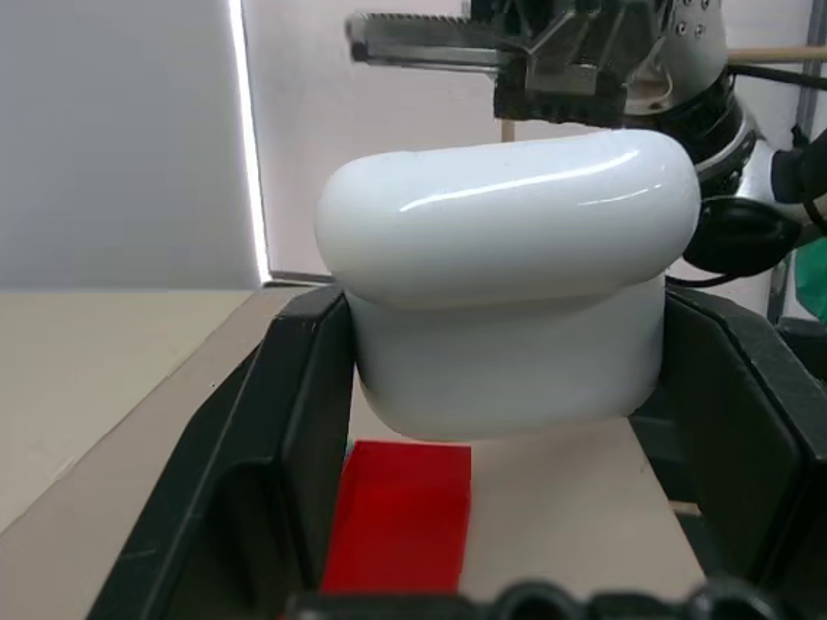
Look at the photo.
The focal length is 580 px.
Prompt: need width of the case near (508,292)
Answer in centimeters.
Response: About 4.7 cm

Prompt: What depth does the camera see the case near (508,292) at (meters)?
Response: About 0.078 m

